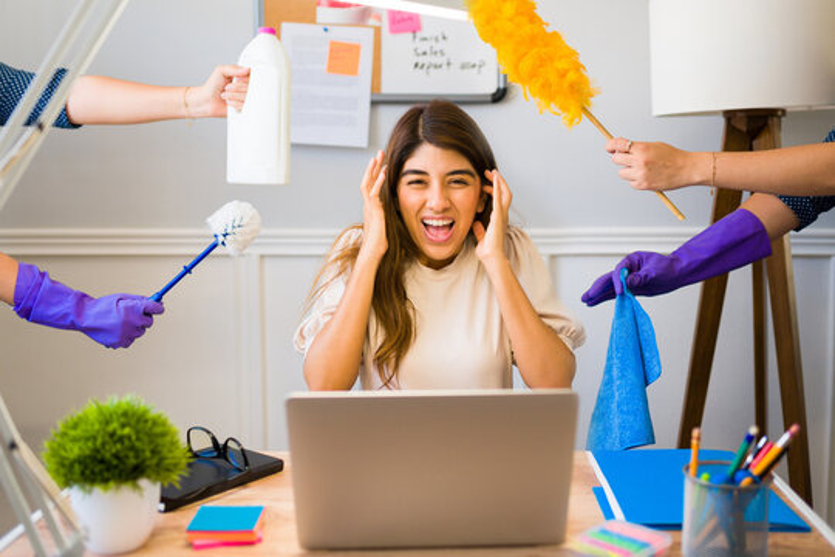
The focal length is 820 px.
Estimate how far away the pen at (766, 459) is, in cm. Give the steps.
Opposite edges: (740, 486), (800, 429)
Actual size parallel to the image plane ≈ 10.1 cm
Size in the image = √((800 − 740)² + (486 − 429)²) = 83 px
Distance from the camera = focal length × actual size / size in the image = 820 × 10.1 / 83 = 99.8 cm
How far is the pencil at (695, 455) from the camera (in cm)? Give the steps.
Opposite edges: (696, 427), (692, 477)
Actual size parallel to the image plane ≈ 6.3 cm
Size in the image = √((696 − 692)² + (477 − 427)²) = 50 px
Distance from the camera = focal length × actual size / size in the image = 820 × 6.3 / 50 = 103.3 cm
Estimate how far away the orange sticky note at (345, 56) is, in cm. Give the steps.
Opposite edges: (343, 41), (343, 75)
Actual size parallel to the image plane ≈ 10.7 cm
Size in the image = 75 − 41 = 34 px
Distance from the camera = focal length × actual size / size in the image = 820 × 10.7 / 34 = 258.1 cm
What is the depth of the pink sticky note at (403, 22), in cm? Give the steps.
Opposite edges: (387, 22), (421, 22)
Actual size parallel to the image plane ≈ 10.7 cm
Size in the image = 421 − 387 = 34 px
Distance from the camera = focal length × actual size / size in the image = 820 × 10.7 / 34 = 258.1 cm
